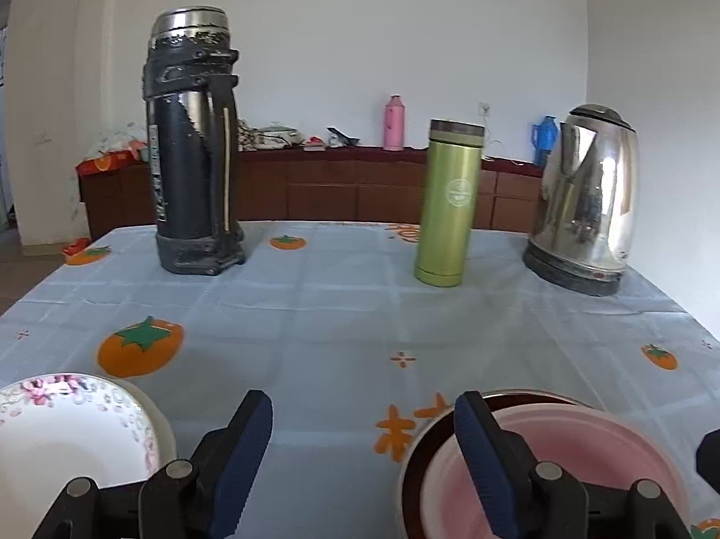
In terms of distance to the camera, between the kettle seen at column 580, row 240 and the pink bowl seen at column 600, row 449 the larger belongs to the kettle.
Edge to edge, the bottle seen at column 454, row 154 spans 5.6 centimetres.
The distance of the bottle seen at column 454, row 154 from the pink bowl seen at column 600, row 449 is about 30.7 centimetres.
